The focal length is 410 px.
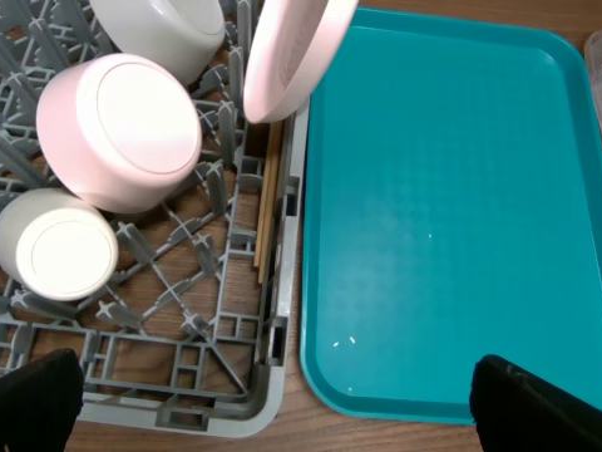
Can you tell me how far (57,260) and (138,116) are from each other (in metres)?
0.11

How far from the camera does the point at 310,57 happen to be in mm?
238

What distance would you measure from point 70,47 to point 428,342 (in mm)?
440

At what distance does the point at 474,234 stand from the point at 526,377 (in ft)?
1.10

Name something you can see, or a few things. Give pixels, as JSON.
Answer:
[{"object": "rack", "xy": [164, 396]}]

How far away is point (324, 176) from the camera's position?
0.39 m

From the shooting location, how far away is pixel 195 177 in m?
0.35

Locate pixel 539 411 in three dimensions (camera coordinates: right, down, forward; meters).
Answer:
(0.043, 0.033, 0.075)

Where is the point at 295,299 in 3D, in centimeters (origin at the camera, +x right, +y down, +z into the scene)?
(-0.5, 6.3, 34.9)

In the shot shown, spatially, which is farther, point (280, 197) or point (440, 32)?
point (440, 32)

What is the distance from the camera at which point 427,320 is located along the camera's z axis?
362 mm

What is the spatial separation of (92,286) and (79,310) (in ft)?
0.28

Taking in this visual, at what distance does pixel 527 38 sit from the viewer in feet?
1.55

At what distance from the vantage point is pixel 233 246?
1.166 feet

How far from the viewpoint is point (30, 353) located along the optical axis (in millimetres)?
305

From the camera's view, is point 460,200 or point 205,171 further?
point 460,200

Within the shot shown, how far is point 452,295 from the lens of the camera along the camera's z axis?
372 mm
